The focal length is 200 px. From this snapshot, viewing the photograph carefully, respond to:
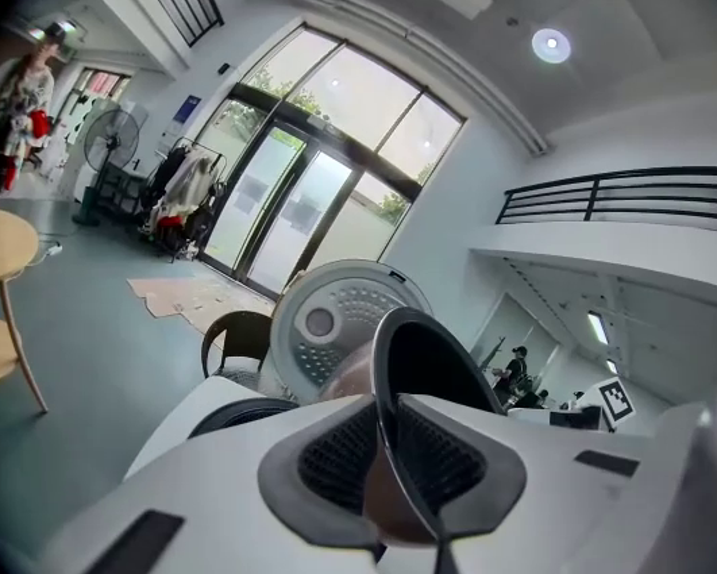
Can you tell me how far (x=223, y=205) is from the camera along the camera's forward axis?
3677mm

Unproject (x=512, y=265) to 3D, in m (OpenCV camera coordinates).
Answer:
(3.669, -0.567, 4.108)

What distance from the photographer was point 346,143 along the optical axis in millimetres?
3681

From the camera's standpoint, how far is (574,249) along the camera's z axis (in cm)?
175.3

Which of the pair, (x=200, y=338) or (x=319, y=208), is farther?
(x=319, y=208)

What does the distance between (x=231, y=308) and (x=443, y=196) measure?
4.35 metres

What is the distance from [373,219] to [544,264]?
3.53 metres

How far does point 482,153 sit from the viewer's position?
3691 millimetres

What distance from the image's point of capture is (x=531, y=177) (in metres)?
3.42

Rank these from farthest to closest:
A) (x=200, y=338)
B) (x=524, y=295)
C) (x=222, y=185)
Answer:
1. (x=524, y=295)
2. (x=222, y=185)
3. (x=200, y=338)

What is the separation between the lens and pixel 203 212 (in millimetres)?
3154

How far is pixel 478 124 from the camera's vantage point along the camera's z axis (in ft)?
11.69

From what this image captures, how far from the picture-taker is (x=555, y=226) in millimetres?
2118

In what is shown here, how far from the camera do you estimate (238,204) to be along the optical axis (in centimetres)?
371.5

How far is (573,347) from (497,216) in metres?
5.84

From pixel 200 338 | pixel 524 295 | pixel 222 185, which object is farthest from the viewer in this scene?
pixel 524 295

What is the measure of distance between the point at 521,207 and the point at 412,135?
9.150ft

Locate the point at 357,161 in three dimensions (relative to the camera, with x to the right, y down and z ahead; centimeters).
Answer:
(-7.8, -250.2, 377.9)

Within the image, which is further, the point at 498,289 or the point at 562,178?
the point at 498,289

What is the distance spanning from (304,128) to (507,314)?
6.42 metres

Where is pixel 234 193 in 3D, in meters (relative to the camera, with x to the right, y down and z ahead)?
(-2.482, -1.838, 3.672)

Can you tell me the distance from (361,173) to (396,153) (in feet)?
2.91
